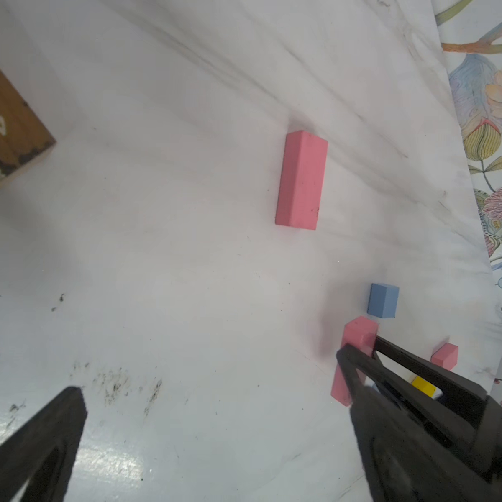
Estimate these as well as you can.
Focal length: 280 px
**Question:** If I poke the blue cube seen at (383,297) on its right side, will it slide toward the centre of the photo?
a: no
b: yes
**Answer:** b: yes

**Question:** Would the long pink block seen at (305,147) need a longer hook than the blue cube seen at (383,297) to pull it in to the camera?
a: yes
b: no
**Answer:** b: no

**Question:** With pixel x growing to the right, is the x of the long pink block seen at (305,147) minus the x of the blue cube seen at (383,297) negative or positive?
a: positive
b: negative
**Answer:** b: negative

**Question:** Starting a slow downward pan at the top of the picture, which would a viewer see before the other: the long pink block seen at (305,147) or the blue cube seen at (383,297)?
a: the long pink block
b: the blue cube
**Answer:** a: the long pink block

